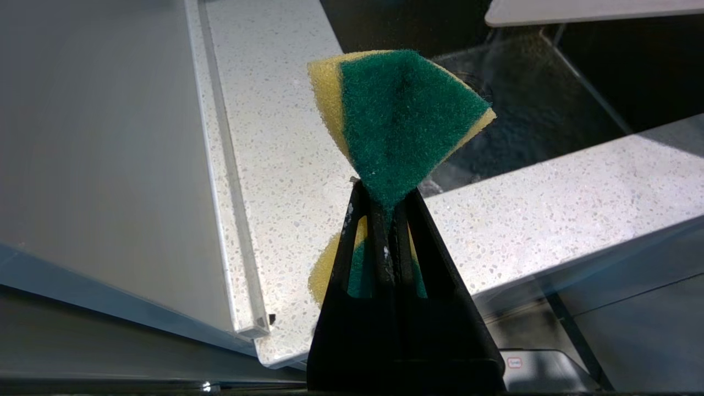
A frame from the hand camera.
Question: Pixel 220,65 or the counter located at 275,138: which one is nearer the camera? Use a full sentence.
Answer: Of the counter located at 275,138 and pixel 220,65, the one nearer the lens is the counter located at 275,138.

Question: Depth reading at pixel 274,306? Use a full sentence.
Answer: The camera sees pixel 274,306 at a depth of 0.308 meters.

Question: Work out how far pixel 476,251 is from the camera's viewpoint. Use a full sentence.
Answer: The depth at pixel 476,251 is 0.316 meters.

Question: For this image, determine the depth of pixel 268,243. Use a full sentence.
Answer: The camera is separated from pixel 268,243 by 0.334 meters.

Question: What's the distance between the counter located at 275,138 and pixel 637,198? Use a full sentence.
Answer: Between the counter located at 275,138 and pixel 637,198, the distance is 0.360 meters.

